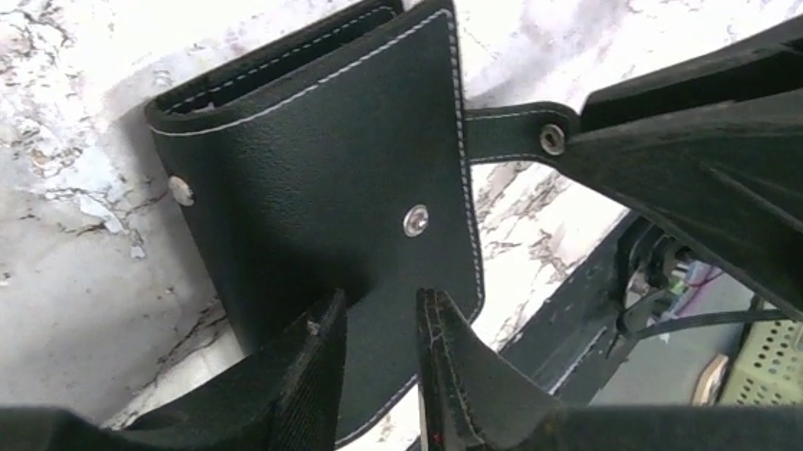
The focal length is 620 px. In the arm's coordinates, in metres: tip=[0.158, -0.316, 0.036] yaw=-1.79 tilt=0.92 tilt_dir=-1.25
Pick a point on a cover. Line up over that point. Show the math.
Cover: pixel (329, 160)
Where the gripper would land: (358, 290)
Gap right in the image ≈ -0.007 m
Gap up in the image ≈ 0.036 m
Image right, in the arm's axes = (cos(yaw), sin(yaw)) = (cos(-1.79), sin(-1.79)) = (-0.217, -0.976)
Image up, in the arm's axes = (-sin(yaw), cos(yaw)) = (0.976, -0.217)
Move = gap right · image right + gap up · image up = -0.007 · (-0.217, -0.976) + 0.036 · (0.976, -0.217) = (0.037, -0.001) m
Goal = tip + move = (0.158, -0.316) + (0.037, -0.001) = (0.195, -0.317) m
Length of the move = √(0.037² + (-0.001)²) = 0.037 m
Lined up before moving (within 0.02 m)? 0.037 ≥ 0.02, so no
